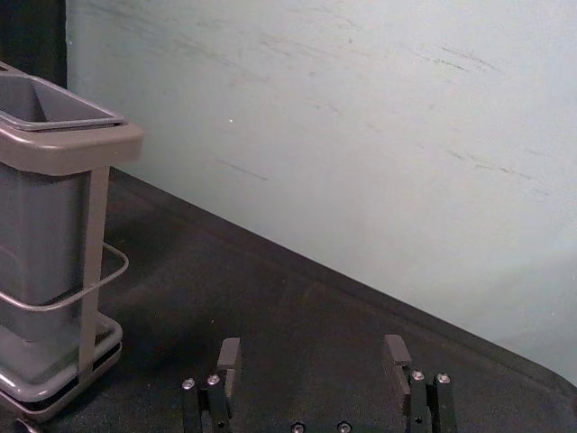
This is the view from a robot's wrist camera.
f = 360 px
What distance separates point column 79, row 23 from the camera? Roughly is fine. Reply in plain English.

It's roughly 75 centimetres from the lens.

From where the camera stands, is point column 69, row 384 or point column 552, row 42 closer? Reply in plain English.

Point column 69, row 384 is the nearer one.

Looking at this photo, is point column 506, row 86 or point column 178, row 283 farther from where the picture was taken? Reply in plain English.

Point column 506, row 86 lies farther out.

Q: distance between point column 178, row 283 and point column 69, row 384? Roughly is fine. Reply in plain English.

Around 13 centimetres.

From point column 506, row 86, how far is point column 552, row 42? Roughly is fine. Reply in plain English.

About 8 centimetres, straight-line.

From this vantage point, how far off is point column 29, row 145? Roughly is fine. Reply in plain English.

It's about 12 centimetres away.

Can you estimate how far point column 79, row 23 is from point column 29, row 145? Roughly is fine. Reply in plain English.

Close to 82 centimetres.

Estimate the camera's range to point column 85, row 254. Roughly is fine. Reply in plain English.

Approximately 17 centimetres.

